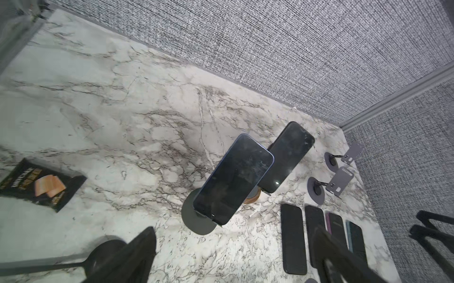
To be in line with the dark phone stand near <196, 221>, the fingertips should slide 0.07 m to the left.
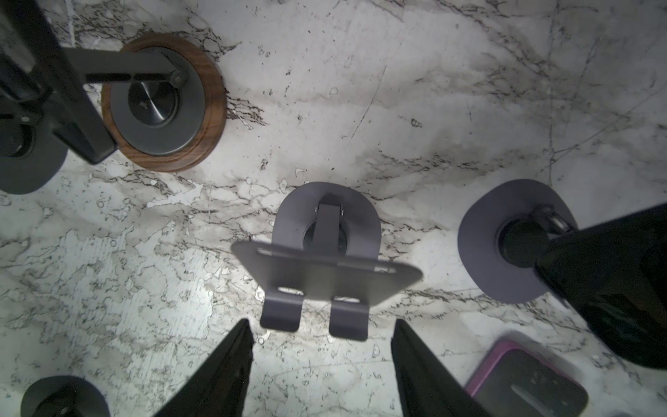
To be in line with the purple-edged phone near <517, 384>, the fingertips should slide 0.14 m to the right.
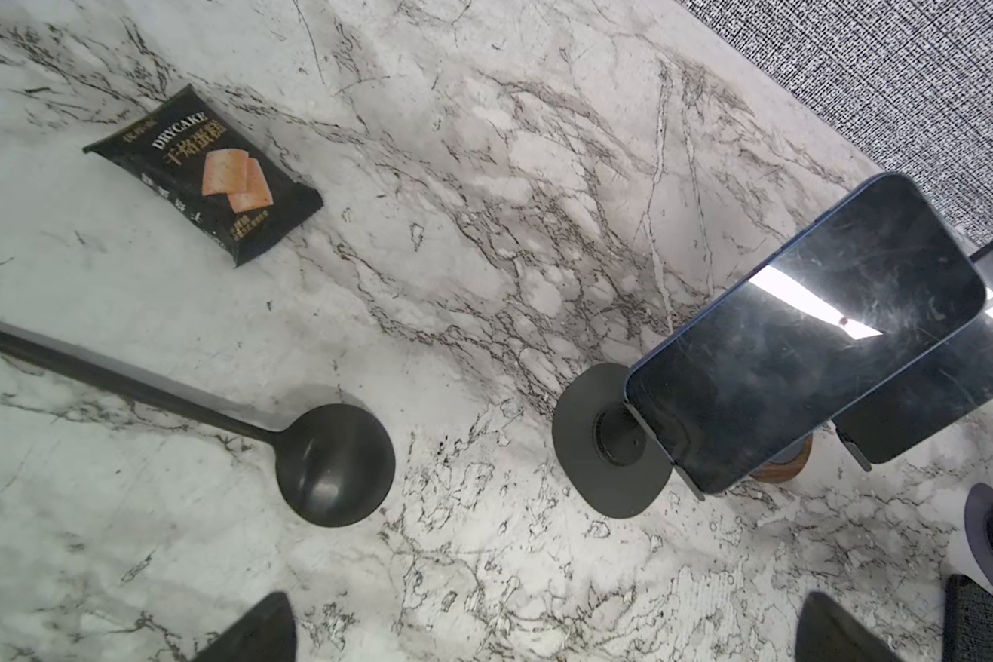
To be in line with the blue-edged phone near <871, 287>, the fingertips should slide 0.14 m to the right.
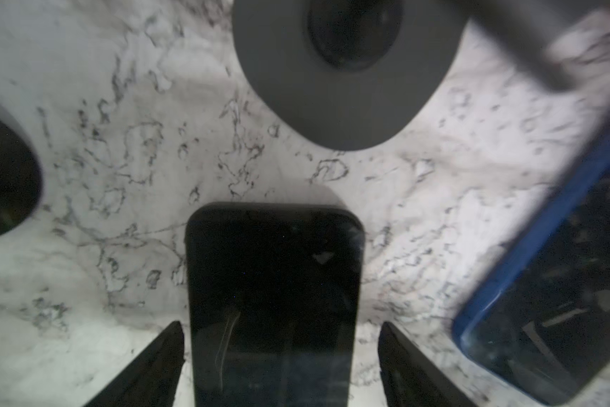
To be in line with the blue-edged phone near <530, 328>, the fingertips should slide 0.12 m to the right.
